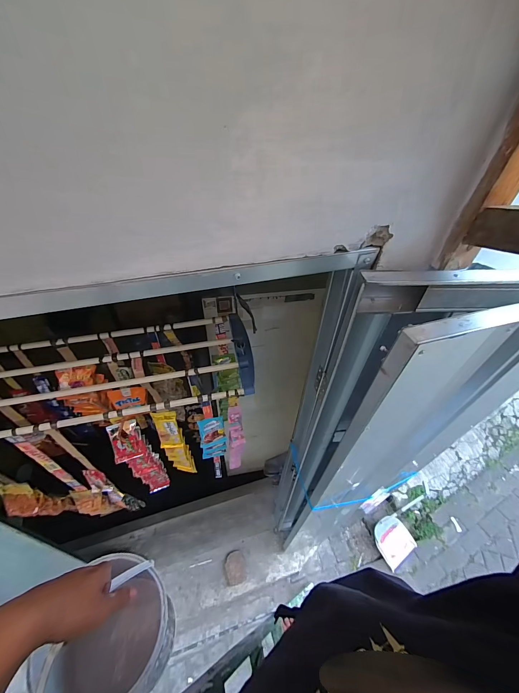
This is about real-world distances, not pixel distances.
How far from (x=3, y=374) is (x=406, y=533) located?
2.53 meters

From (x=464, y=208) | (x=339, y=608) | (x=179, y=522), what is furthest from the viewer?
(x=179, y=522)

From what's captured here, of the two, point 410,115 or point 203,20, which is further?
point 410,115

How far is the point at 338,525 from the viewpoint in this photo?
208.0 centimetres

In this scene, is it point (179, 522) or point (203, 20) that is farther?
point (179, 522)

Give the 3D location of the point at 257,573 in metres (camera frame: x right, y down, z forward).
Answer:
(-0.015, 1.482, 1.871)

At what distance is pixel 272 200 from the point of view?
365 mm

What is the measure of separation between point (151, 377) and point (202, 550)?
5.775ft

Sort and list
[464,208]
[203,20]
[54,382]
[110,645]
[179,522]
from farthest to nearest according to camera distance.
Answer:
[179,522], [54,382], [110,645], [464,208], [203,20]

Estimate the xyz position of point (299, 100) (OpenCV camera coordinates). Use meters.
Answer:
(0.042, -0.263, 0.305)

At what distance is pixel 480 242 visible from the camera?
0.44 m

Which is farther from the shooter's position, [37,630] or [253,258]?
[253,258]

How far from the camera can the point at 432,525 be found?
2.12 m

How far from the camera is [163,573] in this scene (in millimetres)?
1846

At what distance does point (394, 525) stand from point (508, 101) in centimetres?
241.0

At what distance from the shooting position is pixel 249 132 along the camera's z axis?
1.033 ft

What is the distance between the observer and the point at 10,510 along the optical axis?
2.856 ft

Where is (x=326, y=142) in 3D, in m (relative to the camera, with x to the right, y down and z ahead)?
(0.080, -0.245, 0.342)

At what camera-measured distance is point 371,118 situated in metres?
0.34

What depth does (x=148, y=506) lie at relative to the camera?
205.4 centimetres

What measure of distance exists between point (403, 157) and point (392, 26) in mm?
128

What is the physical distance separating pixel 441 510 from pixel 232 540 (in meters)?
1.60

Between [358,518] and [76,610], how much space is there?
2.30 metres
